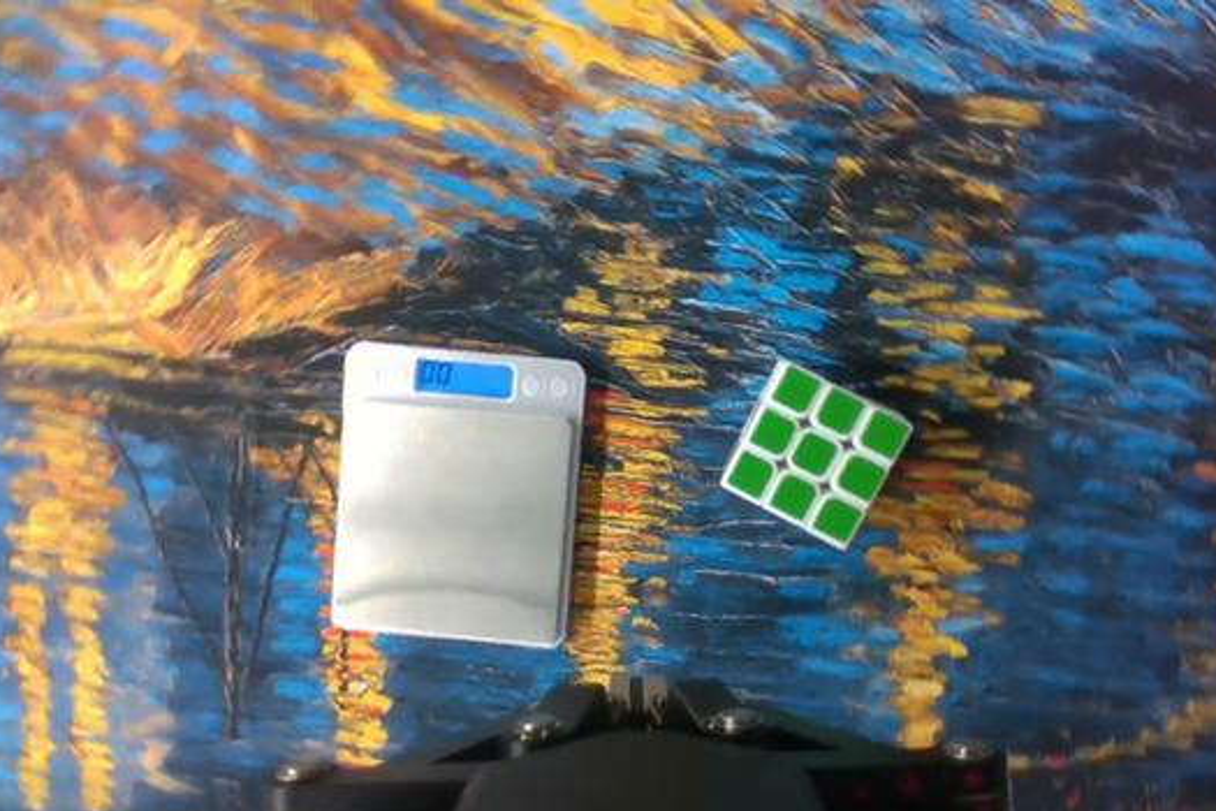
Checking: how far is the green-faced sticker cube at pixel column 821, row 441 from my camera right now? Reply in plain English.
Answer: The green-faced sticker cube at pixel column 821, row 441 sits about 0.398 m away.
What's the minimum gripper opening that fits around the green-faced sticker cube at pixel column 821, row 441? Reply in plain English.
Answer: 0.056 m
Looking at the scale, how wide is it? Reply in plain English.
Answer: My estimate is 0.105 m.
